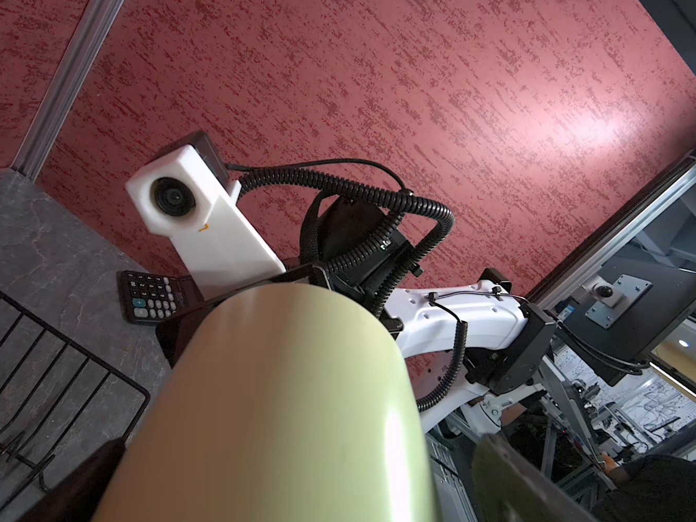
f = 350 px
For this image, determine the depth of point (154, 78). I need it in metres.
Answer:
0.624 metres
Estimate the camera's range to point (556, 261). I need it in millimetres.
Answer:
833 millimetres
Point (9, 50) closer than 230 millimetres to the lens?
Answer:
no
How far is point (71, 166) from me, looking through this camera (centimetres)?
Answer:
65.6 centimetres
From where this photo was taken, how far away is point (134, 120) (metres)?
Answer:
0.642 metres
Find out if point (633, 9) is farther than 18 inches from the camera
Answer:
yes
